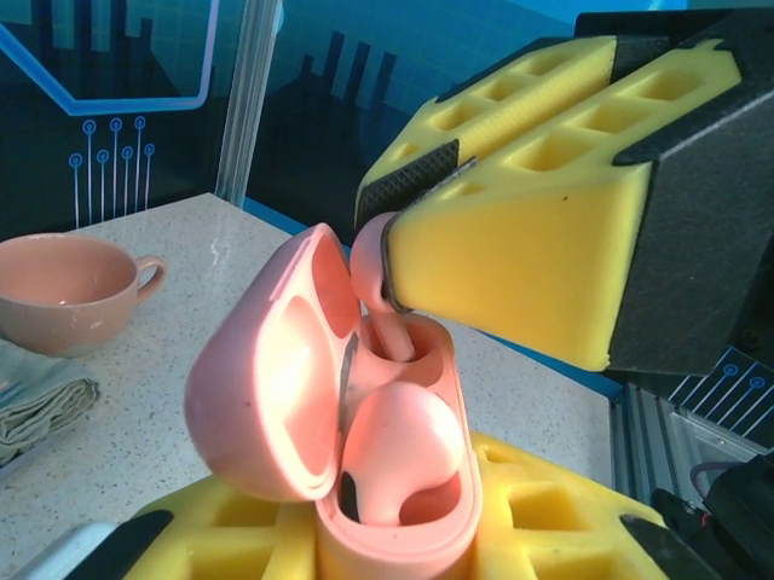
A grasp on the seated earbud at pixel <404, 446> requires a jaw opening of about 1.3 centimeters.
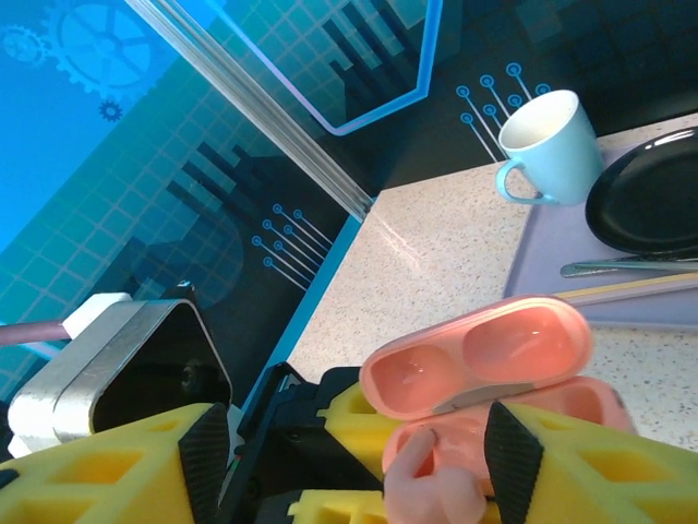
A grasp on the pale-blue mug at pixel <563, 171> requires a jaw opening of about 9.7 centimeters.
